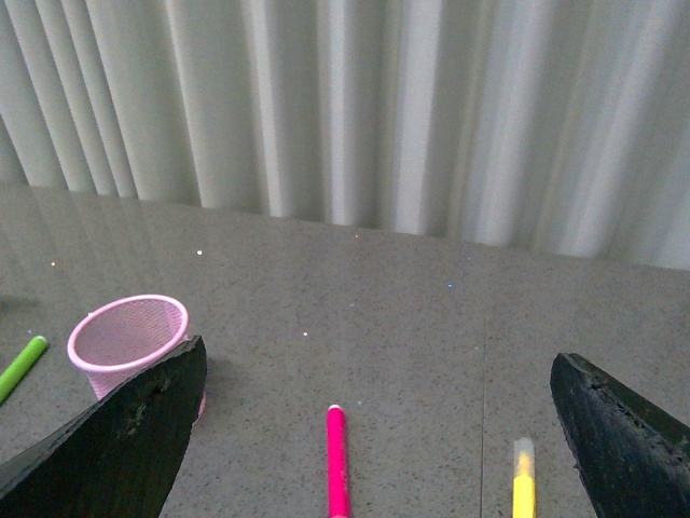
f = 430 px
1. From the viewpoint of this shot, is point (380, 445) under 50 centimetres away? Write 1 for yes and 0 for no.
1
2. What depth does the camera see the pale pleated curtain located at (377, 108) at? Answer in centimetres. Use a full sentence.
The camera is separated from the pale pleated curtain located at (377, 108) by 63.6 centimetres.
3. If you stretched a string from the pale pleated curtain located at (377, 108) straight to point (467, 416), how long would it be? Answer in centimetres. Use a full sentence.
The segment joining the pale pleated curtain located at (377, 108) and point (467, 416) has a length of 45.0 centimetres.
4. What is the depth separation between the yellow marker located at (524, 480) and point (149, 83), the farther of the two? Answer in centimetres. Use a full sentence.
How much farther point (149, 83) is than the yellow marker located at (524, 480) from the camera: 37.2 centimetres.
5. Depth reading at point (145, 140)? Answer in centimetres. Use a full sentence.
The depth of point (145, 140) is 73.8 centimetres.
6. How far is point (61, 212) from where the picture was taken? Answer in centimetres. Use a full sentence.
The estimated depth of point (61, 212) from the camera is 76.1 centimetres.
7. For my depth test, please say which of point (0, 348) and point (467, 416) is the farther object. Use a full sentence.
Depth comparison of point (0, 348) and point (467, 416): the farther is point (0, 348).
